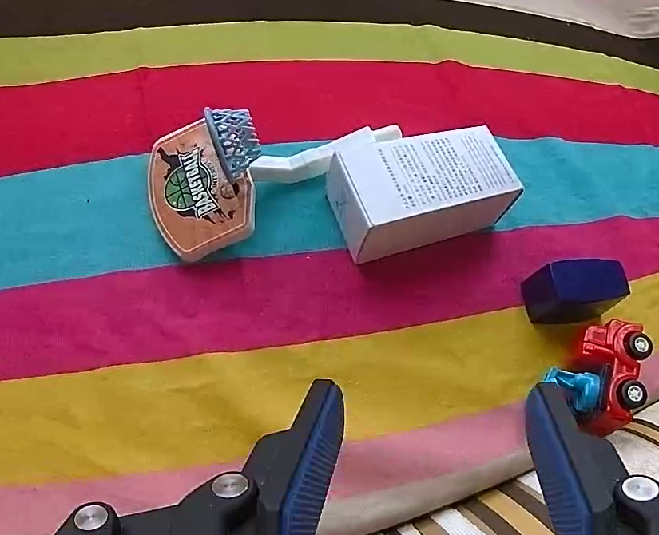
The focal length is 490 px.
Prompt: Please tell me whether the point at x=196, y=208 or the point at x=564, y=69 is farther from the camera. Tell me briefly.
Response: The point at x=564, y=69, I'd say.

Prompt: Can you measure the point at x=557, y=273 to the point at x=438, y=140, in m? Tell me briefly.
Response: Best guess: 0.085 m.

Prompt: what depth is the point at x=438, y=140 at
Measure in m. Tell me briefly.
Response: It's roughly 0.224 m from the lens.

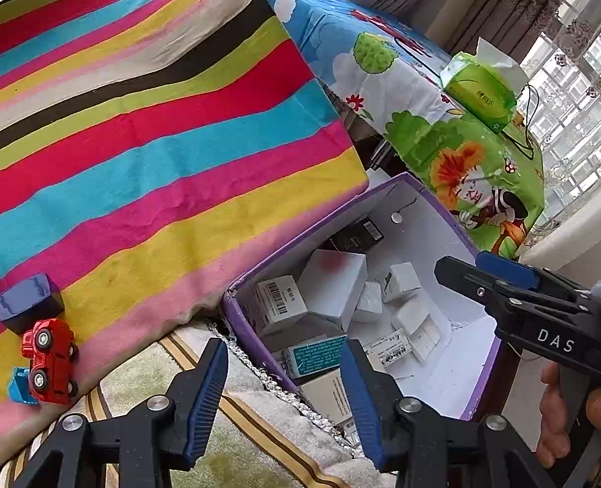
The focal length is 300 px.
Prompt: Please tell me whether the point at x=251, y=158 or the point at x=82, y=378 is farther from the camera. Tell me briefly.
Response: The point at x=251, y=158, I'd say.

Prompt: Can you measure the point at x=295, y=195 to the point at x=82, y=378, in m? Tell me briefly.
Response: Best guess: 0.251 m.

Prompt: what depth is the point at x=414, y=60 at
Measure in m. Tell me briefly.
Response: It's roughly 0.471 m from the lens.

